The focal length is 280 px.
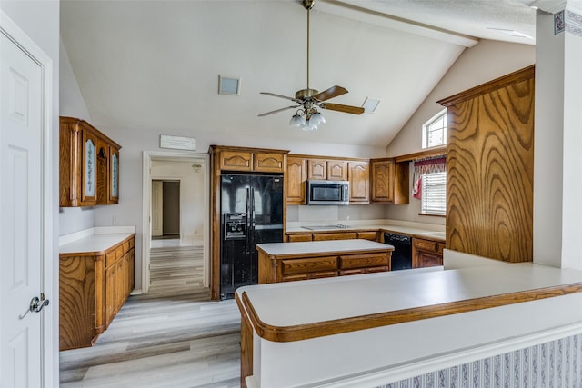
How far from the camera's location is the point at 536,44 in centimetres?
163

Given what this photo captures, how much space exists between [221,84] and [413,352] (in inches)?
149

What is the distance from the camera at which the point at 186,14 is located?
3.05 meters

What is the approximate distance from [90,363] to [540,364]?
3203mm

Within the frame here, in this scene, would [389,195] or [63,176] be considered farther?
[389,195]

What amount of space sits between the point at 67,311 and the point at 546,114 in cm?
401

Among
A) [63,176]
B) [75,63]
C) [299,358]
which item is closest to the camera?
[299,358]

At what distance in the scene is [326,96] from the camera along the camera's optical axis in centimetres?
250

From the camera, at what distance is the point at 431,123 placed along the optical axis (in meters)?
4.81

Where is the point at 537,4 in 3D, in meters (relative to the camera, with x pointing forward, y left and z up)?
(1.53, -1.35, 1.04)

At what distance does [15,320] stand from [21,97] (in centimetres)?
101

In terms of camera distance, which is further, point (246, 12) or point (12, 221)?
point (246, 12)

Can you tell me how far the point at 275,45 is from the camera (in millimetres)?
3521

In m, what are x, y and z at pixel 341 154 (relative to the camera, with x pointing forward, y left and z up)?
(5.43, -0.98, 0.76)

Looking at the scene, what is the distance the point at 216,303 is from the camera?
3.86 metres

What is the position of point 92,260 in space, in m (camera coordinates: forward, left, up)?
(2.69, 1.92, -0.64)

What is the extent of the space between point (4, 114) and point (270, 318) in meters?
1.38

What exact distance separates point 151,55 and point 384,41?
9.73ft

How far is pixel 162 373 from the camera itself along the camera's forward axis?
2295mm

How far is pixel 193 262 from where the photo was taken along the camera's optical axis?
604cm

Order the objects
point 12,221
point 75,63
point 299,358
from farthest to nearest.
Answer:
point 75,63 → point 12,221 → point 299,358

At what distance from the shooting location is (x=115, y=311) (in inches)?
129

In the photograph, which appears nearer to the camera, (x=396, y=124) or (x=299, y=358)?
(x=299, y=358)
